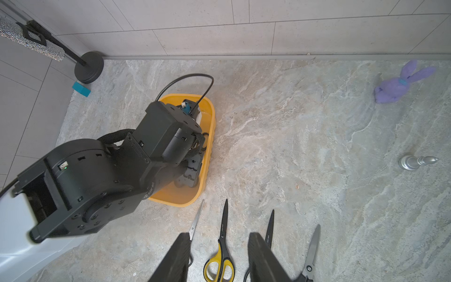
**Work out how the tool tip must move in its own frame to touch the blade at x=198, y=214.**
The fingertips will meet the blade at x=198, y=214 after a gripper-frame move of 54 mm to the left, 227 mm down and 224 mm forward.

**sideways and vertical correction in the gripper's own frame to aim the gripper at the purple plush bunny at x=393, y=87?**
The gripper should go 341 mm to the right and 51 mm up.

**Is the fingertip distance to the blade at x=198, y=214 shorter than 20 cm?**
no

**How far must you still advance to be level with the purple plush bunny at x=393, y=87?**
About 268 mm, forward only.

